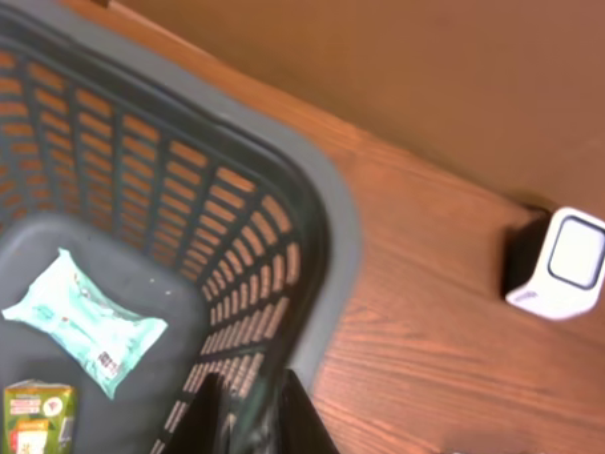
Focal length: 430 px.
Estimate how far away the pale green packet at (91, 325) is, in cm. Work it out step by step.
True size ≈ 12.5 cm
Endpoints: (33, 281), (138, 360)
Size in the image = sqrt((138 - 33)^2 + (360 - 281)^2) = 131 px
Depth = focal length * true size / size in the image = 430 * 12.5 / 131 = 41.0 cm
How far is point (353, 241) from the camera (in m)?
0.228
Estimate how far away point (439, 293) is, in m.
0.563
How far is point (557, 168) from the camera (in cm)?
57.5
